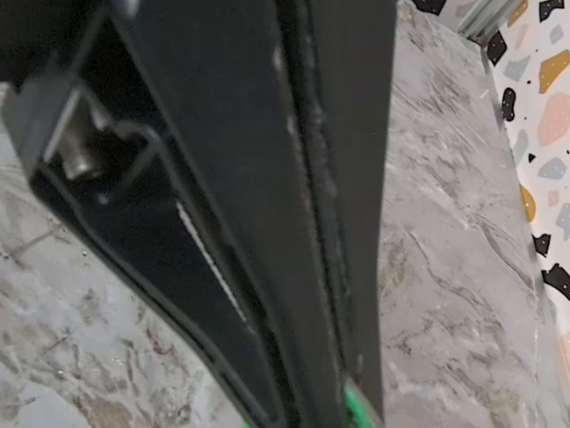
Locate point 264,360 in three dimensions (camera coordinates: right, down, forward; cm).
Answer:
(-0.2, 2.3, 9.8)

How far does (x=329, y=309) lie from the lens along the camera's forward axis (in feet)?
0.309

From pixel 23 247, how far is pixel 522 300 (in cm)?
42.4

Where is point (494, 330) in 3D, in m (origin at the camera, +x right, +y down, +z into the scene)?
(0.194, 0.101, 0.509)

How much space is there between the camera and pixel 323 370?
0.307 feet

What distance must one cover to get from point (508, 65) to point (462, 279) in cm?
36.4

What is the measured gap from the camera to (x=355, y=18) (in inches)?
3.74

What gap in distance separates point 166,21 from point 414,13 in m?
0.708

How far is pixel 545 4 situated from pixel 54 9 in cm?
76.7

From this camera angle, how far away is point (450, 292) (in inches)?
20.04

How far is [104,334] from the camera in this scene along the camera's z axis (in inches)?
14.15

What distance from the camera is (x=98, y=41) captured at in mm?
86

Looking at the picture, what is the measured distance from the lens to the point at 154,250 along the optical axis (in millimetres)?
121

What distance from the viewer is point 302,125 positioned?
3.72 inches

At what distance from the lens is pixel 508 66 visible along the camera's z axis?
0.759 metres

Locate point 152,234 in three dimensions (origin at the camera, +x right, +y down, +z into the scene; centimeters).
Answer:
(-2.3, 0.4, 12.2)
